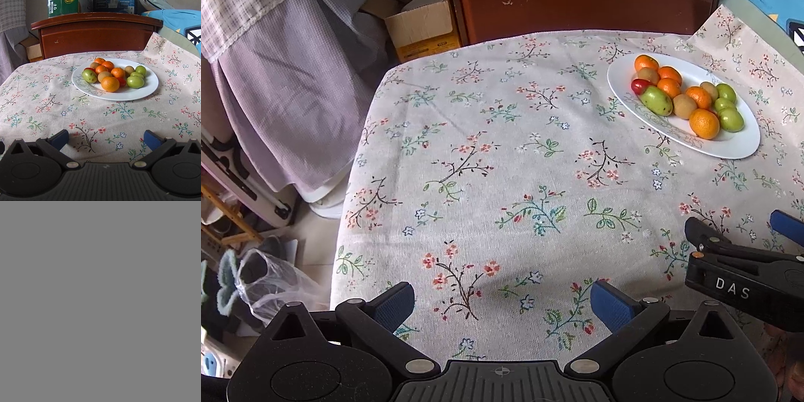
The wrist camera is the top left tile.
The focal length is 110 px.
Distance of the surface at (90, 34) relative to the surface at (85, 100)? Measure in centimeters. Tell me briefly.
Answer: Going straight from the surface at (85, 100) to the surface at (90, 34) covers 28.1 centimeters.
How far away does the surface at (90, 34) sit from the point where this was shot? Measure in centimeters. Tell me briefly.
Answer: From where the picture was taken, the surface at (90, 34) is about 36.7 centimeters away.
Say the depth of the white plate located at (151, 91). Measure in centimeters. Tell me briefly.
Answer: The white plate located at (151, 91) sits 21.2 centimeters from the camera.
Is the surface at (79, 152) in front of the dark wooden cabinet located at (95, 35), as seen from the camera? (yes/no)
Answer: Yes
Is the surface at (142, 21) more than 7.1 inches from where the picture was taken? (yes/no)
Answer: Yes
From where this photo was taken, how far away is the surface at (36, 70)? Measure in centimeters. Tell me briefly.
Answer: The surface at (36, 70) appears at a camera distance of 34.7 centimeters.
